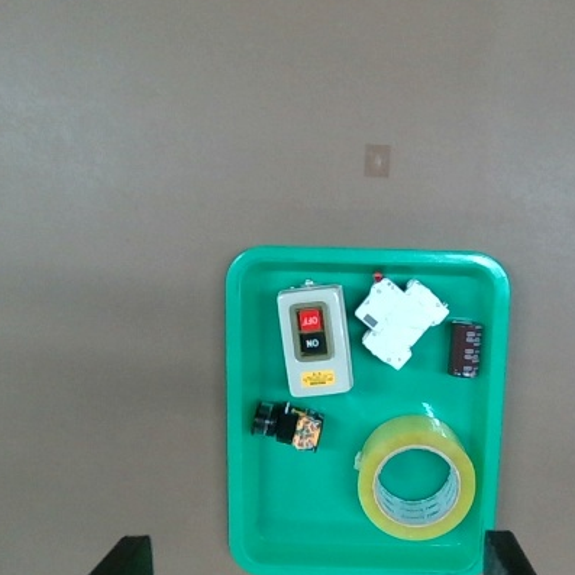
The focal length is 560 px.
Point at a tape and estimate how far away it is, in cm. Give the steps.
Position in the image: (412, 520)
Edges: (415, 416), (415, 539)
Size in the image = 539 - 416 = 123 px
Real size ≈ 11.7 cm
Distance = focal length · real size / size in the image = 560 · 11.7 / 123 = 53.3 cm
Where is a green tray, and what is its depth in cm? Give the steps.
Position in the image: (299, 522)
Edges: (228, 410), (502, 418)
Size in the image = √((502 - 228)² + (418 - 410)²) = 274 px
Real size ≈ 26.1 cm
Distance = focal length · real size / size in the image = 560 · 26.1 / 274 = 53.3 cm
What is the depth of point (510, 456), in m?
0.572
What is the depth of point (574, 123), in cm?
51.8
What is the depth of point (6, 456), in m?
0.582
